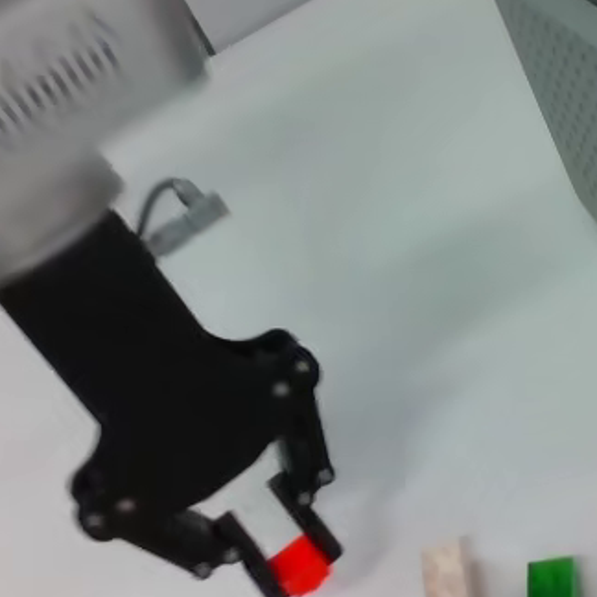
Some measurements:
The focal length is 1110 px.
I need the width of the red block. ~0.018 m
Let me know the depth of the red block. ~0.394 m
